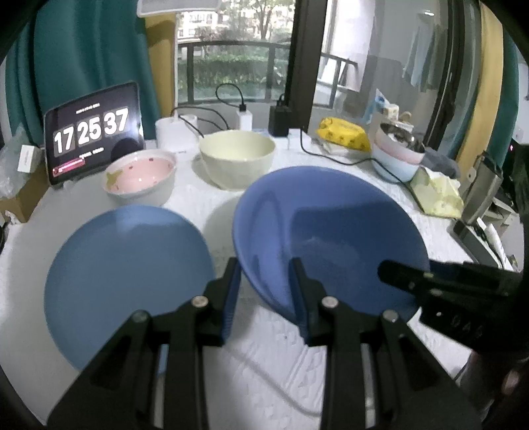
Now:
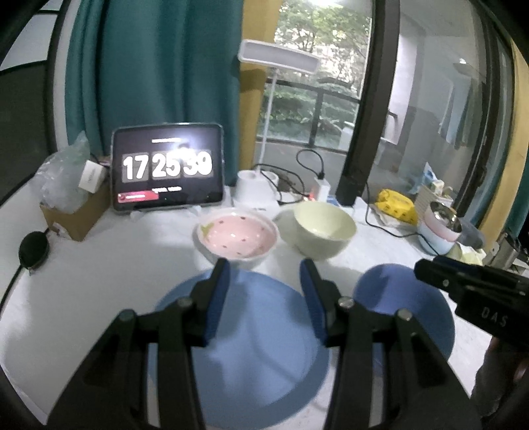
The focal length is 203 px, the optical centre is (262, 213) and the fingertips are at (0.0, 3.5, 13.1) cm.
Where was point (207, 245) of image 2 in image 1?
[114, 191]
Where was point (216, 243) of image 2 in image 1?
[125, 190]
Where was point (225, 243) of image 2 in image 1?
[137, 188]
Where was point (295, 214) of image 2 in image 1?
[201, 144]
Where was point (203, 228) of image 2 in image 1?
[109, 175]
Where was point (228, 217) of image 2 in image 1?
[137, 162]
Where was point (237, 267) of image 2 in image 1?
[131, 203]
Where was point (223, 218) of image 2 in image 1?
[132, 163]
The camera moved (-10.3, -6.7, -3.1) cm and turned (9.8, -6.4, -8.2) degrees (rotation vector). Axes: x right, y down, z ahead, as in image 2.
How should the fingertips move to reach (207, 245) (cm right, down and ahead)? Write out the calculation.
Same point in image 1: (114, 191)
Lens distortion: too large to triangulate
Depth by eye ≈ 27.7 cm
Right of the camera ≈ -7.8 cm
Down from the camera ≈ 4.5 cm
Offset = (right, down, depth) − fingertips = (-7.8, 4.5, 27.7) − (0.0, 3.5, 13.1) = (-7.8, 1.0, 14.6) cm
Would closing now pinch that exact spot? no
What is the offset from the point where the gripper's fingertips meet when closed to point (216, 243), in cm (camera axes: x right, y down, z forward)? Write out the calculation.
Same point in image 1: (125, 190)
Lens distortion: too large to triangulate
Depth by eye ≈ 32.6 cm
Right of the camera ≈ -7.6 cm
Down from the camera ≈ 5.0 cm
Offset = (right, down, depth) − fingertips = (-7.6, 5.0, 32.6) − (0.0, 3.5, 13.1) = (-7.6, 1.5, 19.5) cm
Would closing now pinch that exact spot? no
